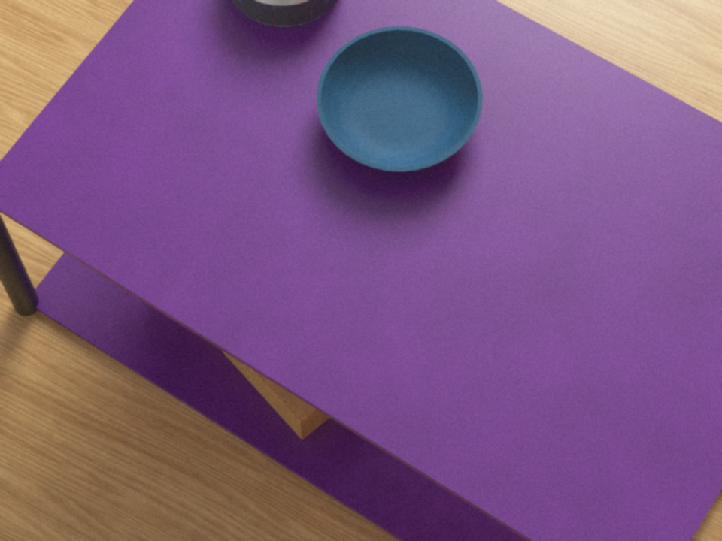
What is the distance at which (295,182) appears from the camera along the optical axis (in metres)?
1.161

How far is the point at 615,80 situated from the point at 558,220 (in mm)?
114

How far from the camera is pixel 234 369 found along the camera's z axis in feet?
4.275

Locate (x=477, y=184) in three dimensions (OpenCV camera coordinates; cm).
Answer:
(7.6, -5.7, 115.8)

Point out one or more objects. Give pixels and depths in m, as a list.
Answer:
- bowl (399, 98): 1.180 m

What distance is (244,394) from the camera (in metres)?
1.295

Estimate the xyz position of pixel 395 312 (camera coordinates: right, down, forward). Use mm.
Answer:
(22, 27, 1122)

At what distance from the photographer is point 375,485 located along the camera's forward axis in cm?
126.5

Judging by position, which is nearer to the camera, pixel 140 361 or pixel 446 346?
pixel 446 346

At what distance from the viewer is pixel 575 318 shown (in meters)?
1.118

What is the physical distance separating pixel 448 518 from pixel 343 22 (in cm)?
35.9

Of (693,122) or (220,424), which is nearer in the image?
(693,122)

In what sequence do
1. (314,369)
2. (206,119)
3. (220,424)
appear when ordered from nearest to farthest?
(314,369)
(206,119)
(220,424)

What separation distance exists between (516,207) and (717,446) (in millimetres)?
202

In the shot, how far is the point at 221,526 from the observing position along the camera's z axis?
1.261 m

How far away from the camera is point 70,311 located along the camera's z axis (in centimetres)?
132.4

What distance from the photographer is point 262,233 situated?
1.146 meters

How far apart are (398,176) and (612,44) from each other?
335mm
